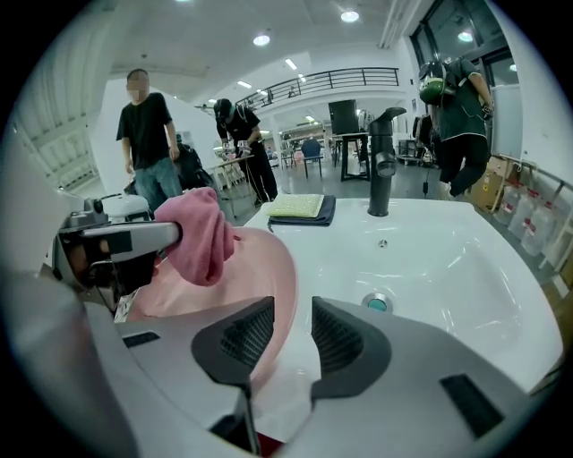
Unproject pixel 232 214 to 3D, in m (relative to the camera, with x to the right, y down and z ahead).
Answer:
(-0.854, -0.268, 1.914)

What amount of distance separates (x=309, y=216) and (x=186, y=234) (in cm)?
21.5

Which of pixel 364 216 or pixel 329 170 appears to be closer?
pixel 364 216

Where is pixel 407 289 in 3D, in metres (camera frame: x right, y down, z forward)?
(0.175, 0.085, 0.156)

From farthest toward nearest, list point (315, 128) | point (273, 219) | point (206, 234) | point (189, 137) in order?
point (315, 128) > point (189, 137) > point (273, 219) > point (206, 234)

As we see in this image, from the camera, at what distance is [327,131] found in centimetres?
365.3

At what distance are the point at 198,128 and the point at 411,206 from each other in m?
4.496

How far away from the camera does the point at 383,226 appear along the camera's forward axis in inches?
9.20

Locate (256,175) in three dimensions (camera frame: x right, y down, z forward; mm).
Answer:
(-403, -683, 1542)

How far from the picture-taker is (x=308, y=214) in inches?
10.97

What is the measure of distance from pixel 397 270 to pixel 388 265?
18 mm

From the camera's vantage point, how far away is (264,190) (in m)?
1.724

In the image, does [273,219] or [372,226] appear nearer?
[372,226]

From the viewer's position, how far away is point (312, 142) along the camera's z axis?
8.088ft

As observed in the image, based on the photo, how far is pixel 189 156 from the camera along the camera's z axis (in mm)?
1414

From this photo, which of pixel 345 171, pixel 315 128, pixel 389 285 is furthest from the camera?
pixel 315 128

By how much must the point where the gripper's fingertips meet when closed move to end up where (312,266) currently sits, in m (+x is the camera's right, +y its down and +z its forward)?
(0.046, 0.004, 0.117)

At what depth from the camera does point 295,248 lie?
0.247 metres

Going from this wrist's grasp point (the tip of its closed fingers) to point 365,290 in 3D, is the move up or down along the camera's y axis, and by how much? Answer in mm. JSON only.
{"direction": "down", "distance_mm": 36}

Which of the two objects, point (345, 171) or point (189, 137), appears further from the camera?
point (189, 137)

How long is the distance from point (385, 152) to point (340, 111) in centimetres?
198.8

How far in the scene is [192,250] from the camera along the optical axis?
0.429ft

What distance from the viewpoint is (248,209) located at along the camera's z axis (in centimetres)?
190.9

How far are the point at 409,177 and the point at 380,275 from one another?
285.1 centimetres

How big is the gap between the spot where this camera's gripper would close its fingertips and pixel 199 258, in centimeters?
10.1

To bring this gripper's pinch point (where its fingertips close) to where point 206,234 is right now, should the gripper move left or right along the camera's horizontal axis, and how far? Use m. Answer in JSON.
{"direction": "left", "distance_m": 0.086}
